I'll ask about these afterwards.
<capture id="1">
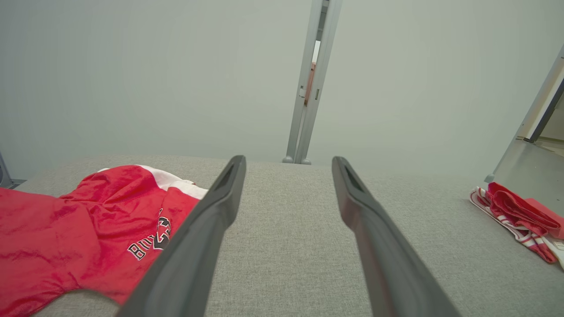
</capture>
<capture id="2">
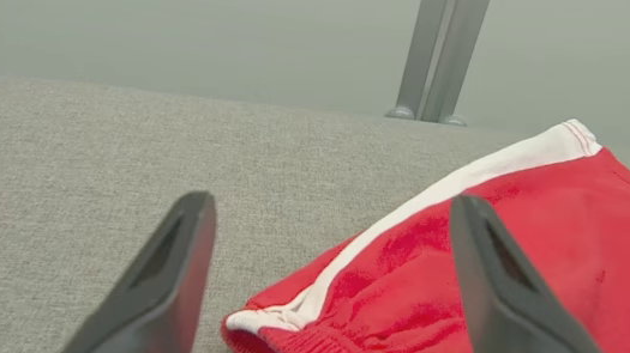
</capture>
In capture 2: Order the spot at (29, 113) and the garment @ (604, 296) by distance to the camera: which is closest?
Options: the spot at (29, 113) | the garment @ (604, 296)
the garment @ (604, 296)
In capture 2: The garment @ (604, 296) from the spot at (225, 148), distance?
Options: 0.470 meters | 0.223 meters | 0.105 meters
0.223 meters
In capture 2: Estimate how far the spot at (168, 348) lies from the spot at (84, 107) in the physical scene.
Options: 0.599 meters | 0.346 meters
0.346 meters
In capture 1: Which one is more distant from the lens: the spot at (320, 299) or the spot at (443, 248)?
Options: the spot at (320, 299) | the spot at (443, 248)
the spot at (443, 248)
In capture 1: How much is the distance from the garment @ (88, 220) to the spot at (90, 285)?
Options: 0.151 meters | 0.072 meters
0.072 meters
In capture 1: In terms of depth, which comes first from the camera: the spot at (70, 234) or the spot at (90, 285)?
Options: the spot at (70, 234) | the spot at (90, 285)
the spot at (90, 285)
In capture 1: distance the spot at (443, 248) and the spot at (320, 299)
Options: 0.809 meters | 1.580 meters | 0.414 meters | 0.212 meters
0.212 meters
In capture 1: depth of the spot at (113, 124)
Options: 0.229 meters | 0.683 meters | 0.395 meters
0.683 meters
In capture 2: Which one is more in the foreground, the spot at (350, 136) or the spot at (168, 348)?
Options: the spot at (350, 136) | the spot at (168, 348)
the spot at (168, 348)
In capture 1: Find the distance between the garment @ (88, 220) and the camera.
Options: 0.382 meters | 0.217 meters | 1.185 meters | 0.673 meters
0.217 meters
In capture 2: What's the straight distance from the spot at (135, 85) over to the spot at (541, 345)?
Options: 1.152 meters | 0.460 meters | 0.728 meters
0.728 meters
